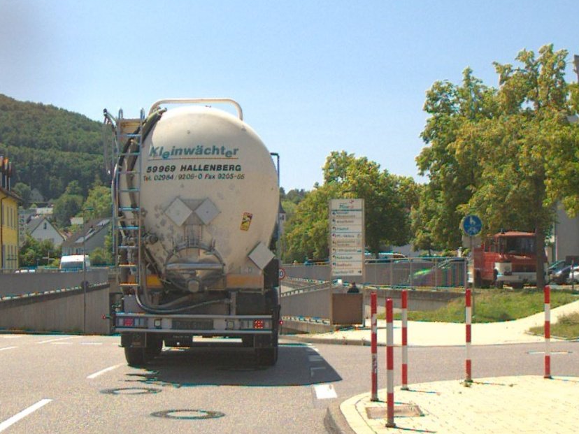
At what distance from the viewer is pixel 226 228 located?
52.6ft

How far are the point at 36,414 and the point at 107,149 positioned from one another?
518cm

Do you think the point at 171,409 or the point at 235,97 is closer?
the point at 171,409

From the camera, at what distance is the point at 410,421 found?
1040 centimetres

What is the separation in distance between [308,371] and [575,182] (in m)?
15.3

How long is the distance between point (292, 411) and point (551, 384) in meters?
2.98

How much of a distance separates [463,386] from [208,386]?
144 inches

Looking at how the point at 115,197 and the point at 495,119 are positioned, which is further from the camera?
the point at 495,119

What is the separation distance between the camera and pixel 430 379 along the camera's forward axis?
590 inches

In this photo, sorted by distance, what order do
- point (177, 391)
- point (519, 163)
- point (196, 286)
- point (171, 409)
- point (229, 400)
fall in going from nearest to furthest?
point (171, 409) < point (229, 400) < point (177, 391) < point (196, 286) < point (519, 163)

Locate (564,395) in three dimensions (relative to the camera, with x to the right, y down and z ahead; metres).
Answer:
(2.87, 1.78, 11.98)

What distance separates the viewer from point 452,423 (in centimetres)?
1015

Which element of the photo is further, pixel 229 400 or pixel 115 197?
pixel 115 197

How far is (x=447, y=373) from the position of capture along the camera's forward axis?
15827 millimetres

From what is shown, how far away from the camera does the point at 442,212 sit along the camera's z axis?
5220cm

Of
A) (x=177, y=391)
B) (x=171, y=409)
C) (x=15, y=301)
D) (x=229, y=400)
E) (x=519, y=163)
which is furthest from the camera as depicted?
(x=15, y=301)

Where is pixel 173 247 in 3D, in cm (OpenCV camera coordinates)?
(-165, 40, 1592)

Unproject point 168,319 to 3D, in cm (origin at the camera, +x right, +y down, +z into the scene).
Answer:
(-171, 137, 1580)

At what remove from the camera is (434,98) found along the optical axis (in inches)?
2103

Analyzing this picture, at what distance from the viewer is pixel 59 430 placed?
34.7 feet

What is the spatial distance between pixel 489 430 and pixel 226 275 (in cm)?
716

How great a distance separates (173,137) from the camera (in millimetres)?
16146

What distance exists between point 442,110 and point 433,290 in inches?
412
